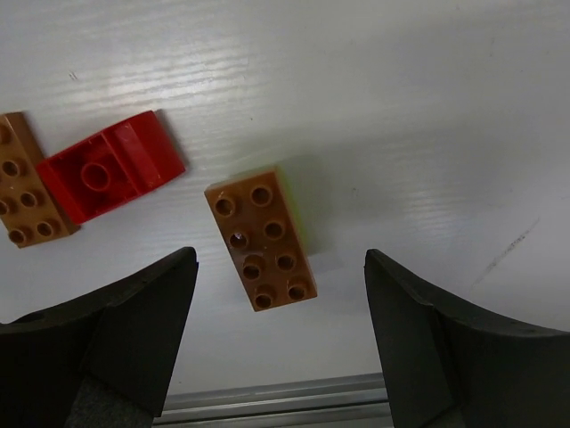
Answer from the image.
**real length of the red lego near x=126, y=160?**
Approximately 58 mm.

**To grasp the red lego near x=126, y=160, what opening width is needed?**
That'd be about 31 mm.

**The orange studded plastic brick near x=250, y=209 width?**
Around 30 mm across.

